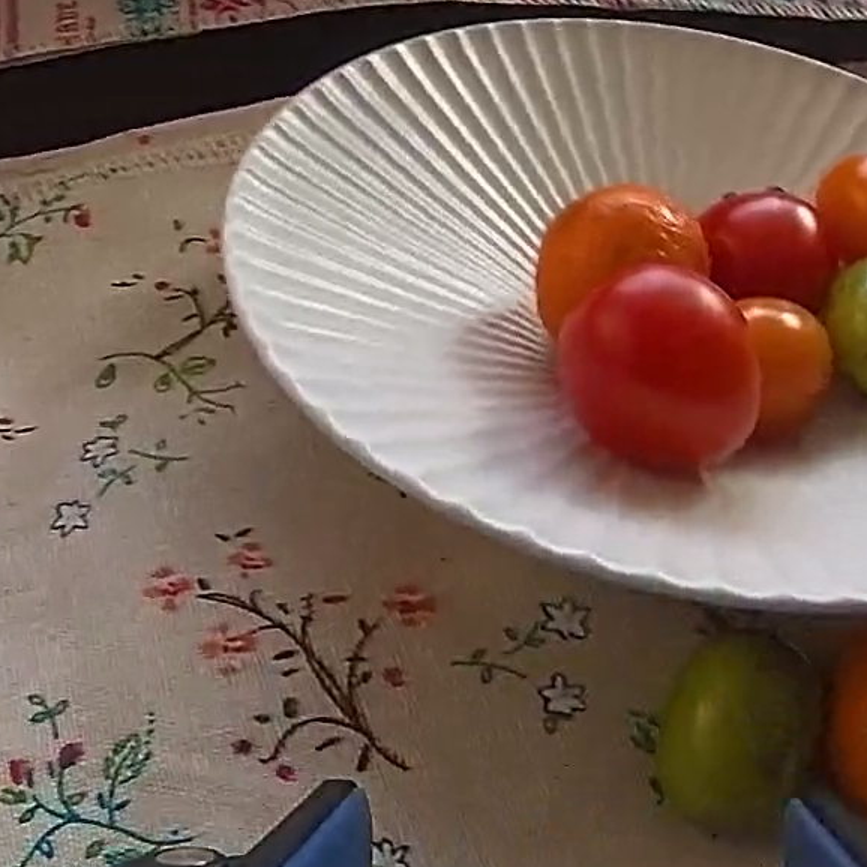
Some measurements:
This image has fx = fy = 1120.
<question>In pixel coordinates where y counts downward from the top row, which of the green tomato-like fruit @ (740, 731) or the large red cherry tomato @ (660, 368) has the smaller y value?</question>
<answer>the large red cherry tomato</answer>
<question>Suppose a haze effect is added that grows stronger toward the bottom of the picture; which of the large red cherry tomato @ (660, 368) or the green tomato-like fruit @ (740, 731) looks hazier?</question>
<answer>the green tomato-like fruit</answer>
